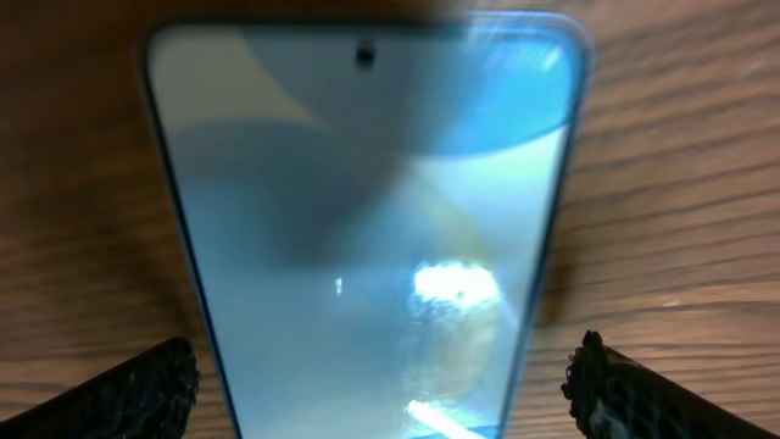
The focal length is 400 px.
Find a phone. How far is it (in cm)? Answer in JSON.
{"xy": [363, 139], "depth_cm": 8.1}
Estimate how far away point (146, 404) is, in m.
0.078
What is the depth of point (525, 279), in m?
0.100
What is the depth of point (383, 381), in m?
0.113
